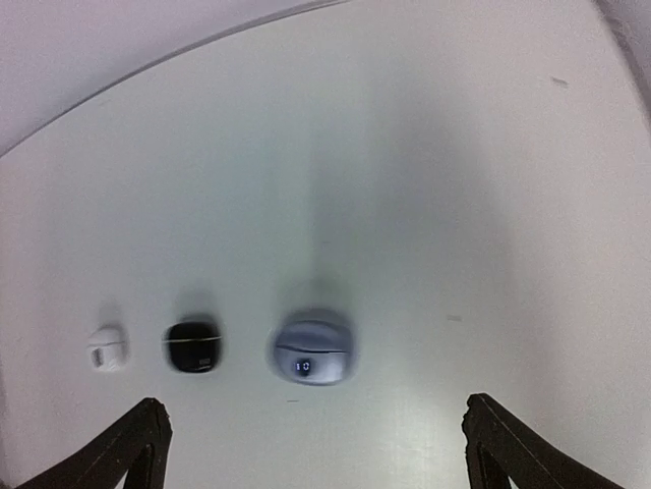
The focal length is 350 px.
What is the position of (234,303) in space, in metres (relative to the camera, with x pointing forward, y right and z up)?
(0.293, -0.072, -0.050)

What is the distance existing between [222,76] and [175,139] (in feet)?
0.28

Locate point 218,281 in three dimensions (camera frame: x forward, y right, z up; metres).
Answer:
(0.300, -0.089, -0.032)

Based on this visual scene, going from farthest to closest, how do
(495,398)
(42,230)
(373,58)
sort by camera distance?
(42,230), (373,58), (495,398)

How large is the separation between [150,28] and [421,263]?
409 millimetres

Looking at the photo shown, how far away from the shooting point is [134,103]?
0.38 metres

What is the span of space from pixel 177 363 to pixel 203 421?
2.41 inches

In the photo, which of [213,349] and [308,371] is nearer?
[308,371]

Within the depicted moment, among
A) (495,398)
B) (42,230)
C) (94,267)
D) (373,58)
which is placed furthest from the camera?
(42,230)

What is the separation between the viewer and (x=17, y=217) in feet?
1.47

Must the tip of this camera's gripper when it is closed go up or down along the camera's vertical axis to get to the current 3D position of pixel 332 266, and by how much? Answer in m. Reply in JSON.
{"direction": "up", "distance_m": 0.036}

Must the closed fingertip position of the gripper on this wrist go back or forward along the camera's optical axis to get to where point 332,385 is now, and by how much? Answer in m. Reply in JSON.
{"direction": "forward", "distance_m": 0.163}

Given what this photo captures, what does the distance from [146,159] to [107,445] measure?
0.35 metres

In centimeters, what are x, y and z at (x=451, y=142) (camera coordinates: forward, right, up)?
(25.8, 10.6, 8.2)

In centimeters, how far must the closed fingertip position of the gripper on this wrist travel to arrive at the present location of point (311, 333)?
15.3

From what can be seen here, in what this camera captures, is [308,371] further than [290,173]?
No

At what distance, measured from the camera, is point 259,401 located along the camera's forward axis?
10.72 inches

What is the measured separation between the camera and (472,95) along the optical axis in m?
0.26

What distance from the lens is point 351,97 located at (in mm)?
290

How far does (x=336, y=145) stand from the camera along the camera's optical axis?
0.941 feet

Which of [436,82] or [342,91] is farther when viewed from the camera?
[342,91]

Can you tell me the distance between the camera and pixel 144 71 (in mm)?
387

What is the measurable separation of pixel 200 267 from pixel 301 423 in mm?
163

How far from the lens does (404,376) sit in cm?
24.3

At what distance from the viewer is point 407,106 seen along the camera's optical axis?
0.27 metres

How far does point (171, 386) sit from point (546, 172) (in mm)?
382

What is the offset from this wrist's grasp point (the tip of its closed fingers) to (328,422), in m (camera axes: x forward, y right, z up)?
(0.160, 0.008, -0.088)
